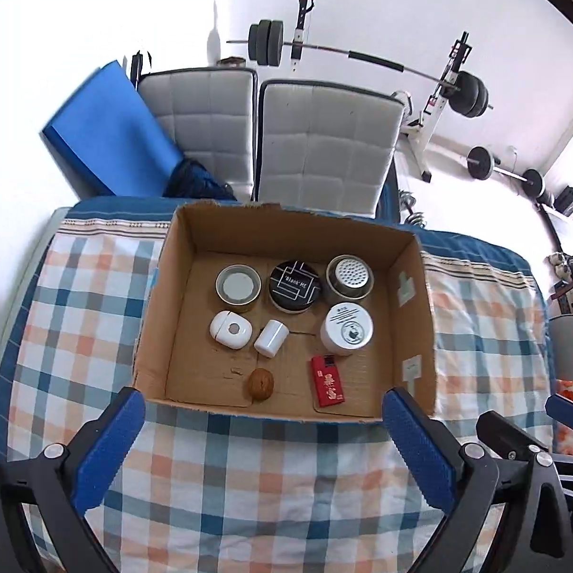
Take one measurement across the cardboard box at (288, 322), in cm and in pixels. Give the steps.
Real span ≈ 26.8 cm
Edge pixels: (281, 418), (298, 211)
Span in the image = sqrt((298 - 281)^2 + (418 - 211)^2) = 208 px
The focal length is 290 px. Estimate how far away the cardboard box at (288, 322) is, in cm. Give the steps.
Depth = focal length * real span / span in the image = 290 * 26.8 / 208 = 37.4 cm
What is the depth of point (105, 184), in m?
0.596
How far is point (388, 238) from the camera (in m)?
0.371
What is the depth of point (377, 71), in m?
1.330
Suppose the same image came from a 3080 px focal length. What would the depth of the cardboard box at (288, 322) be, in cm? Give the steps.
Depth = focal length * real span / span in the image = 3080 * 26.8 / 208 = 396.8 cm
